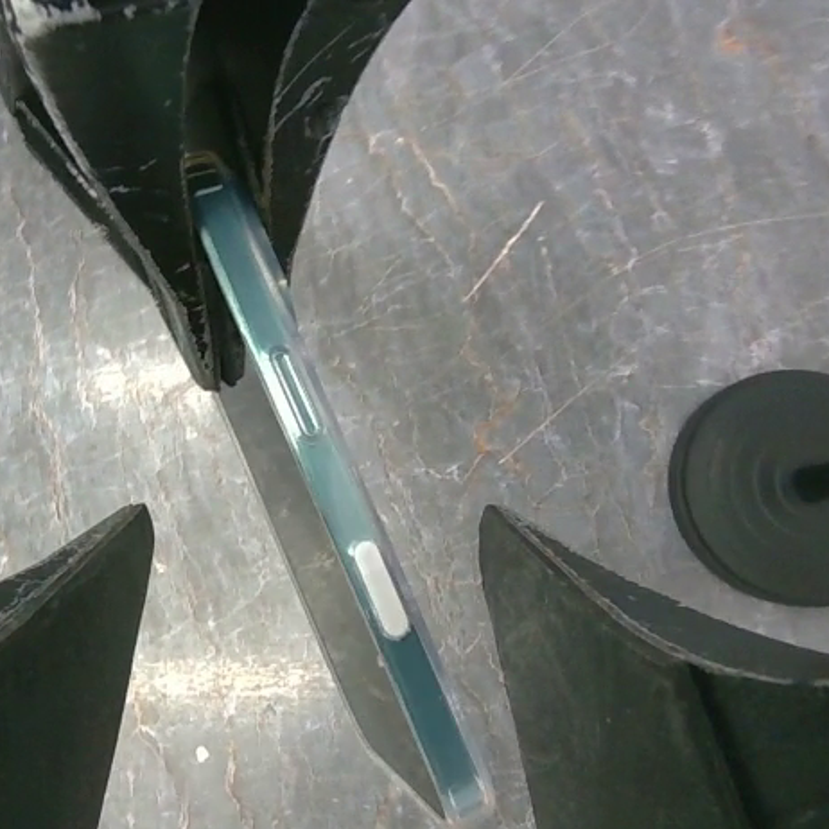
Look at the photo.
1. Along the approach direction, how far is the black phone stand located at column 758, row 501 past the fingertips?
About 103 millimetres.
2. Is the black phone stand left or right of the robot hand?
Hmm, right.
